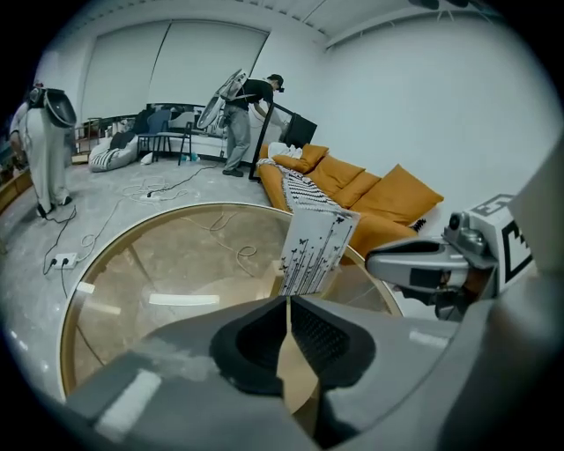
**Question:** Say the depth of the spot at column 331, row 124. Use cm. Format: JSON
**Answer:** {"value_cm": 129.3}

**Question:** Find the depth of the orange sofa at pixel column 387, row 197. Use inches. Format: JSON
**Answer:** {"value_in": 25.6}

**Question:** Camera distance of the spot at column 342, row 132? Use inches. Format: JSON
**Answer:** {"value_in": 45.7}

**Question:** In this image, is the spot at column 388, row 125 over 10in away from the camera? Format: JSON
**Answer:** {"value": true}

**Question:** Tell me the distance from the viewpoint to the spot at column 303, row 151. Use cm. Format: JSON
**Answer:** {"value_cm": 146.0}

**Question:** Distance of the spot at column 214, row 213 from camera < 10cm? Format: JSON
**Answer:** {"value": false}

